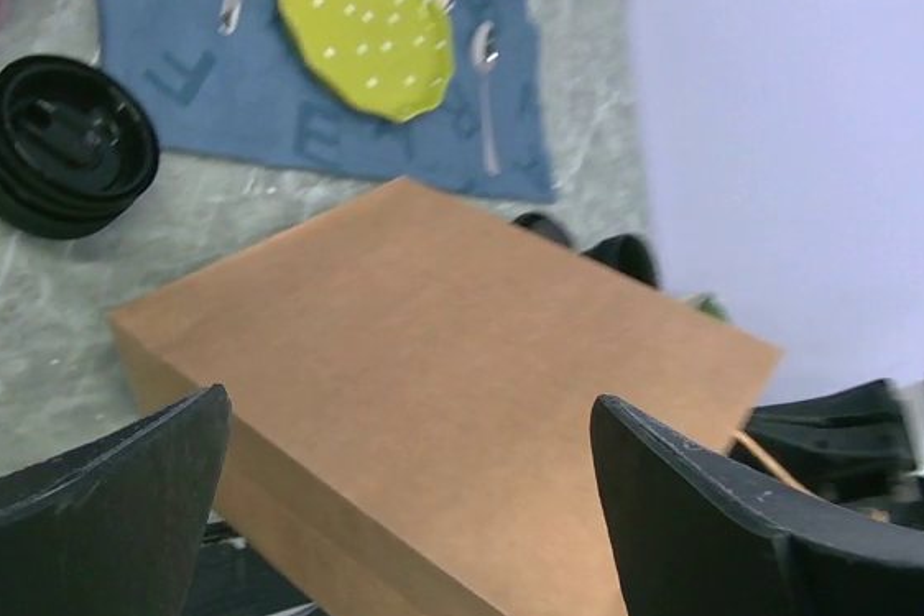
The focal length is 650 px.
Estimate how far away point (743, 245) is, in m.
0.86
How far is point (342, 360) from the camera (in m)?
0.35
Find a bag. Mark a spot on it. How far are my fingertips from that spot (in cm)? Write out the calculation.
Where the fingertips would meet: at (407, 406), depth ≈ 14.9 cm
Bag: at (452, 424), depth ≈ 32.1 cm
Forward = object depth - fingertip depth = 32.1 - 14.9 = 17.2 cm
Right of the fingertips ≈ 1.6 cm
Down from the fingertips ≈ 3.0 cm
Total distance = √(forward² + right² + down²) = √(17.2² + 1.6² + 3.0²) = 17.5 cm
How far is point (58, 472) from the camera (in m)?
0.09
